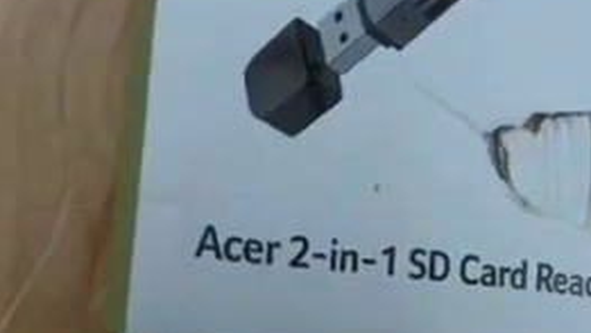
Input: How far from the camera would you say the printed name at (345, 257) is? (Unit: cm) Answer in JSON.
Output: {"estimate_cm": 9.9}
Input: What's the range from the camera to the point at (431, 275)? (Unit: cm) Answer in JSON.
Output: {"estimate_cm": 10.2}
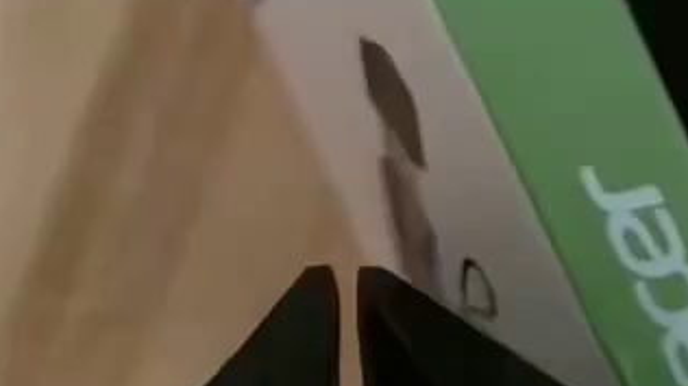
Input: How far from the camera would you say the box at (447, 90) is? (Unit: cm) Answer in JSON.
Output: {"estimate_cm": 7.1}
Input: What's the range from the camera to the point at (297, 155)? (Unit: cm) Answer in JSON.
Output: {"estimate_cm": 13.9}
